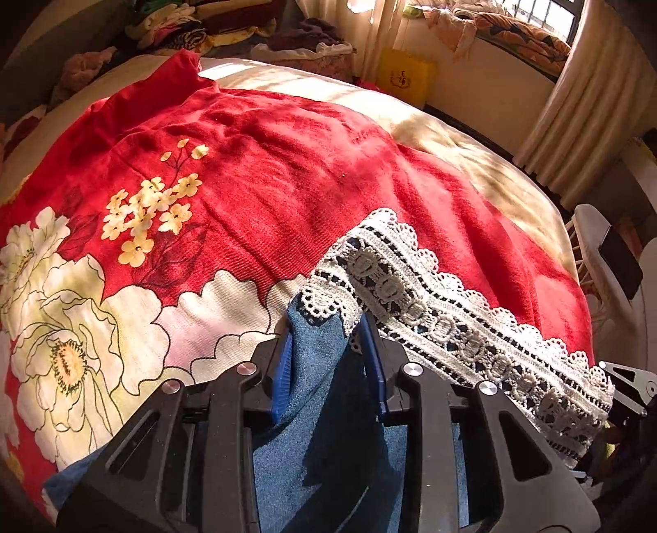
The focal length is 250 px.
Q: How far is pixel (x=194, y=376) from me, looking through this camera, in centimeters? Round it.
A: 10 cm
Q: Relative to the camera, is pixel (x=113, y=254) farther off than pixel (x=201, y=326)?
A: yes
Q: How far does pixel (x=283, y=285) lie from the point of view of this shot, in centimeters? Round it.
A: 13 cm
